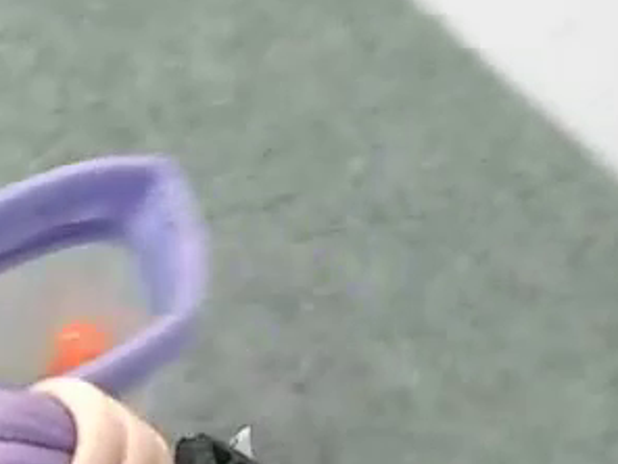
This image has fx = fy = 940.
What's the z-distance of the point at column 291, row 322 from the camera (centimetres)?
Around 37.2cm.

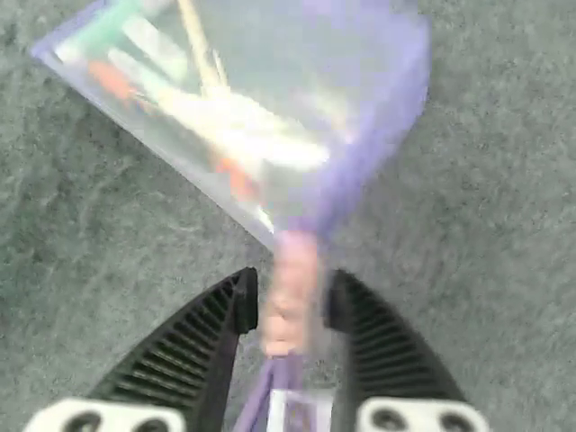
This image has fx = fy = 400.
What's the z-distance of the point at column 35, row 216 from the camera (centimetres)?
Around 26.9cm.

